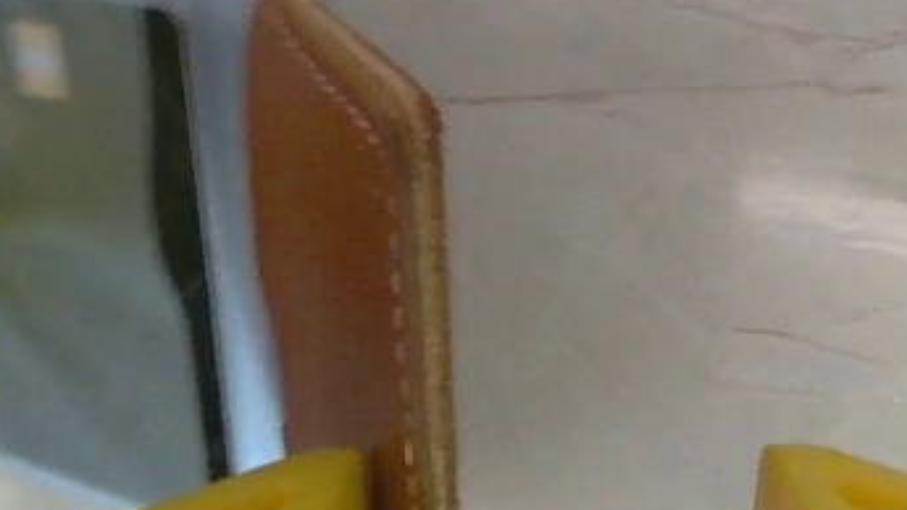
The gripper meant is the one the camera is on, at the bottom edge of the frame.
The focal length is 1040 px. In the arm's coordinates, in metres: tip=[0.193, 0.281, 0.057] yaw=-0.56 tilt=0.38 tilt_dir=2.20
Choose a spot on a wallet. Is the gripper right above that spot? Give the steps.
Wallet: pixel (290, 232)
Where the gripper would land: (684, 272)
Error right in the picture ≈ -0.040 m
Error up in the picture ≈ 0.013 m
Picture right, in the arm's axes = (cos(yaw), sin(yaw)) = (cos(-0.56), sin(-0.56)) = (0.847, -0.531)
Picture up, in the arm's axes = (-sin(yaw), cos(yaw)) = (0.531, 0.847)
Move = error right * picture right + error up * picture up = -0.040 * (0.847, -0.531) + 0.013 * (0.531, 0.847) = (-0.027, 0.032) m
New position = tip + move = (0.193, 0.281) + (-0.027, 0.032) = (0.166, 0.313) m
Length of the move = sqrt((-0.027)^2 + 0.032^2) = 0.042 m
Lined up (within 0.02 m)? 0.042 >= 0.02, so no
